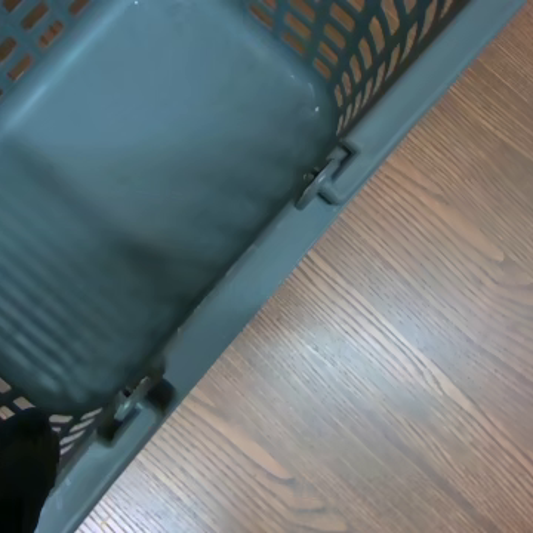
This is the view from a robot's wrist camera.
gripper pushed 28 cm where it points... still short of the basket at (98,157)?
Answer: yes
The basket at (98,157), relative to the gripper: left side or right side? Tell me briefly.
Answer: Relative to my fingers, the basket at (98,157) is on my left.
